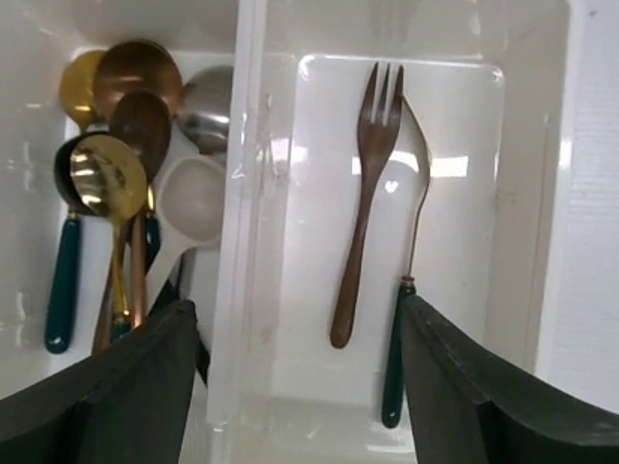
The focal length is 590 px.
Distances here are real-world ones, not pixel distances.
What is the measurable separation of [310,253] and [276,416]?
10.0cm

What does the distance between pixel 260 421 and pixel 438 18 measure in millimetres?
232

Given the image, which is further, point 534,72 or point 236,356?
point 534,72

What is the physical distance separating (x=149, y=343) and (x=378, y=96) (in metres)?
0.263

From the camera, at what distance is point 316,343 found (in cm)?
35.2

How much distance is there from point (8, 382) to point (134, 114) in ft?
0.539

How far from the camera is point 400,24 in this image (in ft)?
0.985

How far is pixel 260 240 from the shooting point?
31.3 centimetres

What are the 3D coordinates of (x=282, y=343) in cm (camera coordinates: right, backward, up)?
(-1.6, -35.3, -6.6)

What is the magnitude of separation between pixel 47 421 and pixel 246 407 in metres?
0.228

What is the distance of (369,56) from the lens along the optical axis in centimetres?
34.4

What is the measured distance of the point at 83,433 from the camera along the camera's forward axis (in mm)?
78

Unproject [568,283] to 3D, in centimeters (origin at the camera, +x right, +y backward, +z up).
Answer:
(15.1, -34.2, -3.0)

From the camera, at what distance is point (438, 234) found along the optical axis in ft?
1.130

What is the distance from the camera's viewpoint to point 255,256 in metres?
0.276

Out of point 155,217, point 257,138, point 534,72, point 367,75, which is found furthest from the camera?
point 367,75

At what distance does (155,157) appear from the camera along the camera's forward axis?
31.1 cm

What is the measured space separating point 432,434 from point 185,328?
60 mm

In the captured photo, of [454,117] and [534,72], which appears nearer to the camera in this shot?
[534,72]

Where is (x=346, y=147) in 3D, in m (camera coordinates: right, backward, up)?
(0.022, -0.347, 0.049)

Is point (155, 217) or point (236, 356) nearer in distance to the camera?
point (236, 356)

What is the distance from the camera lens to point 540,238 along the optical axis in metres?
0.266

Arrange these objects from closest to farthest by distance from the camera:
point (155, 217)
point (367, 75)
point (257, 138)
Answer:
point (257, 138)
point (155, 217)
point (367, 75)
